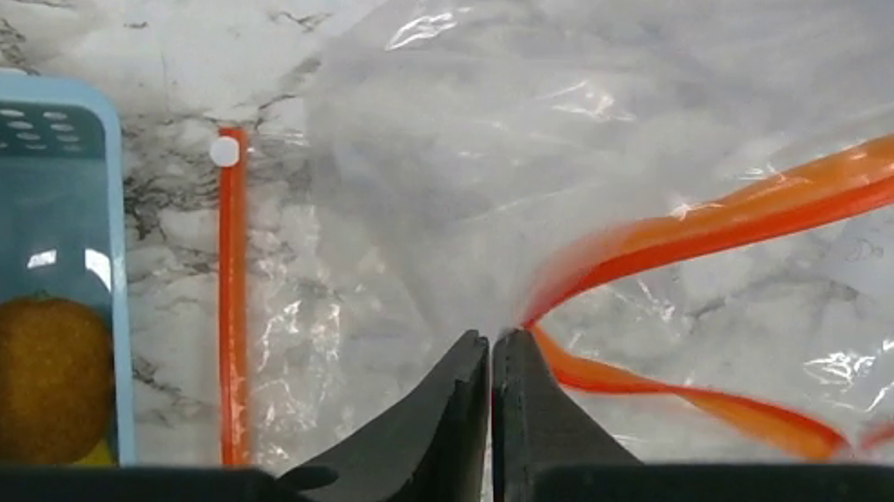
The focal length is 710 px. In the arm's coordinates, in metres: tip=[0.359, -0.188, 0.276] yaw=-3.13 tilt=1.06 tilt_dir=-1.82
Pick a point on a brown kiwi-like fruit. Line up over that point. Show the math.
Brown kiwi-like fruit: pixel (35, 383)
Where the gripper would land: (306, 344)
Gap right in the image: about -0.107 m
Gap up in the image: about -0.014 m
Image right, in the arm's axes = (cos(yaw), sin(yaw)) = (cos(-3.13), sin(-3.13)) = (-1.000, -0.012)
Image up, in the arm's axes = (-sin(yaw), cos(yaw)) = (0.012, -1.000)
Move = gap right * image right + gap up * image up = -0.107 * (-1.000, -0.012) + (-0.014) * (0.012, -1.000) = (0.107, 0.015) m
Target = tip + move = (0.359, -0.188) + (0.107, 0.015) = (0.466, -0.173) m
Distance to move = sqrt(0.107^2 + 0.015^2) = 0.108 m
Lined up before moving (within 0.02 m)? 0.108 >= 0.02, so no
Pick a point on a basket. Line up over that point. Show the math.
Basket: pixel (42, 136)
Where the gripper would land: (306, 344)
Gap right in the image: about -0.121 m
Gap up in the image: about 0.089 m
Image right, in the arm's axes = (cos(yaw), sin(yaw)) = (cos(-3.13), sin(-3.13)) = (-1.000, -0.012)
Image up, in the arm's axes = (-sin(yaw), cos(yaw)) = (0.012, -1.000)
Move = gap right * image right + gap up * image up = -0.121 * (-1.000, -0.012) + 0.089 * (0.012, -1.000) = (0.122, -0.088) m
Target = tip + move = (0.359, -0.188) + (0.122, -0.088) = (0.481, -0.276) m
Distance to move = sqrt(0.122^2 + (-0.088)^2) = 0.150 m
Lined up before moving (within 0.02 m)? 0.150 >= 0.02, so no
